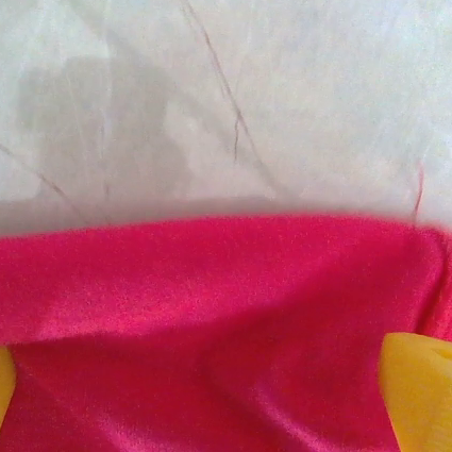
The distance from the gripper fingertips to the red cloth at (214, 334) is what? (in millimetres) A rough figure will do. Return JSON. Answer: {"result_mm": 10}
